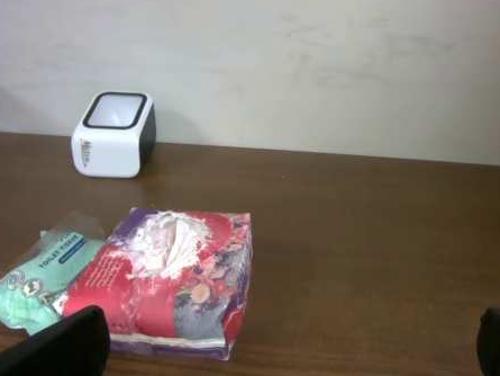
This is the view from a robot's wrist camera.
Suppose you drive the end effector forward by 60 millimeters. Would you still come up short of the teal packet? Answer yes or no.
Yes

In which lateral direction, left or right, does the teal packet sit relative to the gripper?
left

